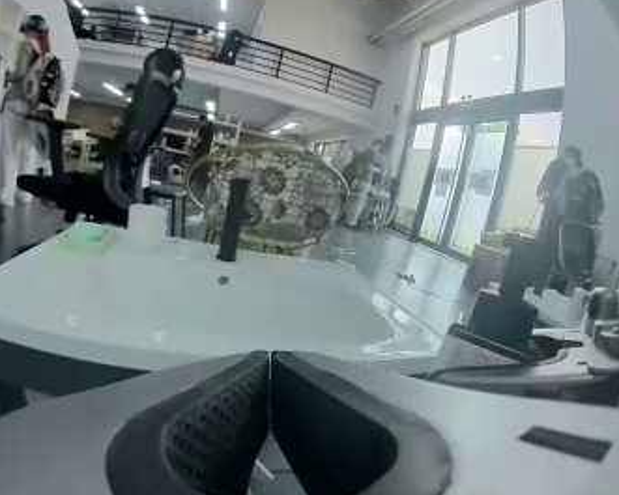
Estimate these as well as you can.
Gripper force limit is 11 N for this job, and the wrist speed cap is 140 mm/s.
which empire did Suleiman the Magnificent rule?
He ruled the Ottoman Empire.
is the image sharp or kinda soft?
It's fairly soft and hazy, with fine details blurred.
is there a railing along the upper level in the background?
Yes, a dark railing runs along the upper level.
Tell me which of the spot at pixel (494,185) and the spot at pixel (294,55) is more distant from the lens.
I'd go with the spot at pixel (294,55).
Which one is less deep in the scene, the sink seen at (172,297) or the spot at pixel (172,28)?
The sink seen at (172,297) is the nearer one.
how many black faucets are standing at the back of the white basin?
There is one black faucet.
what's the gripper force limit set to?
11 N
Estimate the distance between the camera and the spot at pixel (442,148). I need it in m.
The depth is 4.85 meters.
